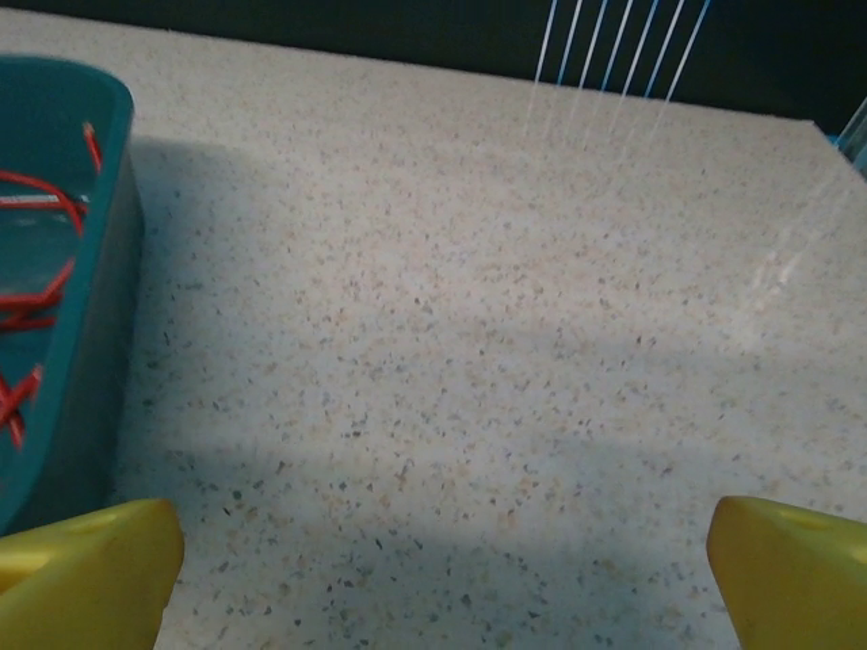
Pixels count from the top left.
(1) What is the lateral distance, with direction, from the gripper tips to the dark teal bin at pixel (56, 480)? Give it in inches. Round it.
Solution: left by 3
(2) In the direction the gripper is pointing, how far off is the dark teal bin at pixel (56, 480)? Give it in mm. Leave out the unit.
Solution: 16
